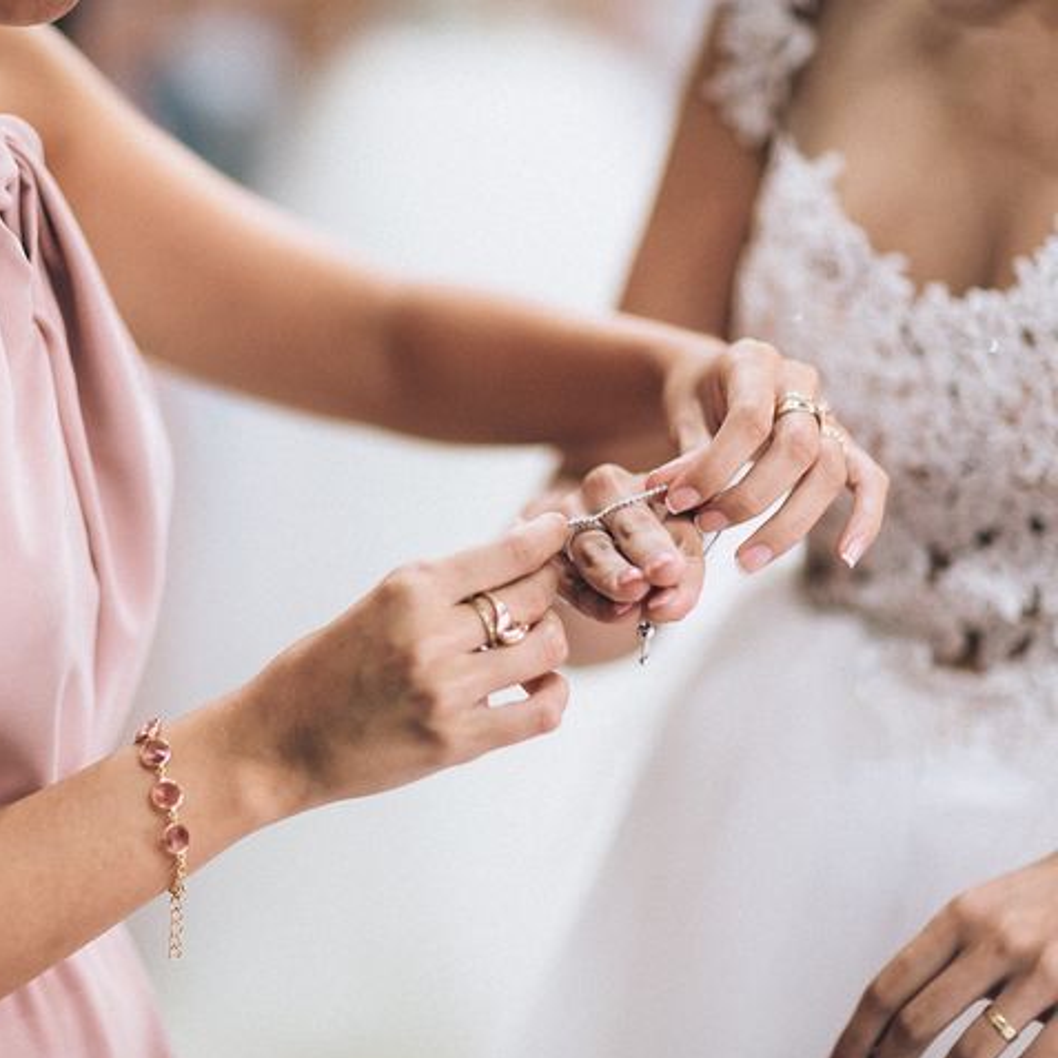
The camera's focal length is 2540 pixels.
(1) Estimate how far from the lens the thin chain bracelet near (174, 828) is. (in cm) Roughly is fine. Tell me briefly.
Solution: 90 cm, roughly.
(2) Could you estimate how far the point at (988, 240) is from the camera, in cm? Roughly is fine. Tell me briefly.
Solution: I'd say 114 cm.
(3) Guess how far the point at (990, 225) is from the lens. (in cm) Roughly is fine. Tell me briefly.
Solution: Approximately 114 cm.
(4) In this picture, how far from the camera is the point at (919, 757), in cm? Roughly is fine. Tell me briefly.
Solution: Approximately 116 cm.
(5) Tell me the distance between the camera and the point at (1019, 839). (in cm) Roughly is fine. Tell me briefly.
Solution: 112 cm, roughly.
